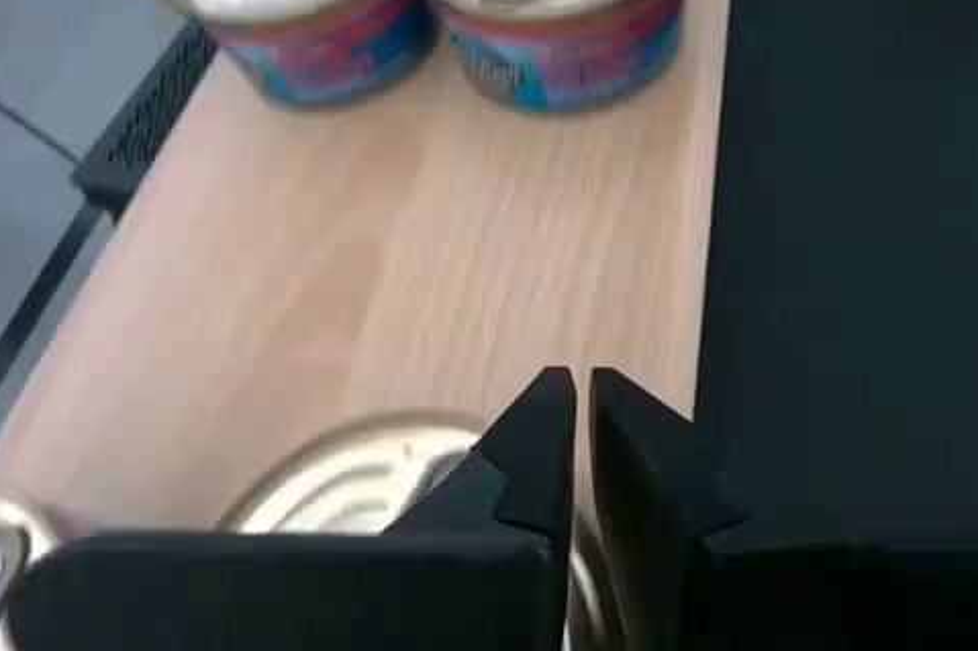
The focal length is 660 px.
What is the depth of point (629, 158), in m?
0.204
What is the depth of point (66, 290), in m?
1.386
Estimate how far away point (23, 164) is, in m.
1.611
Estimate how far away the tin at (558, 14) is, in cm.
20.3
